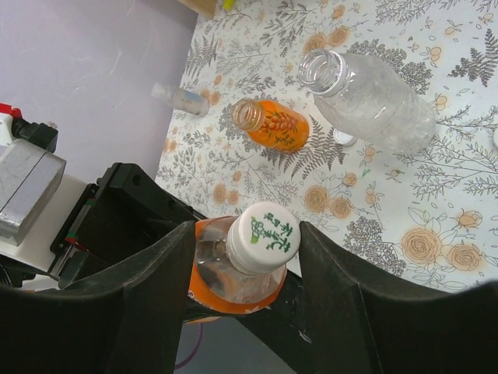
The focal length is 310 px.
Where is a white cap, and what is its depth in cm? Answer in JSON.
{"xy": [263, 239], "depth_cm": 13.4}
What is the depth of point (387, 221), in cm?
36.5
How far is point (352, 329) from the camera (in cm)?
7.1
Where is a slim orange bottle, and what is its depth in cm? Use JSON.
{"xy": [272, 125], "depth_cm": 40.7}
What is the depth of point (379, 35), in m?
0.397
